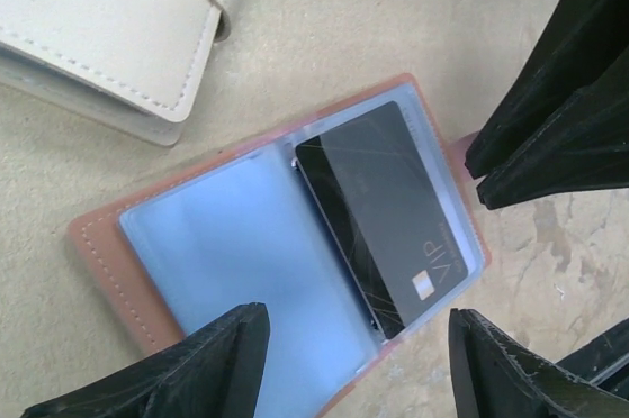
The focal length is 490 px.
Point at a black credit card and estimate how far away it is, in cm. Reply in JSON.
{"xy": [359, 162], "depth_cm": 19.3}
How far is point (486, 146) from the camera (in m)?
0.195
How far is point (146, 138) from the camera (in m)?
0.156
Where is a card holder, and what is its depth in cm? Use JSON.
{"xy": [173, 257], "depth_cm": 15.0}
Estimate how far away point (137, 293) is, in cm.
14.7
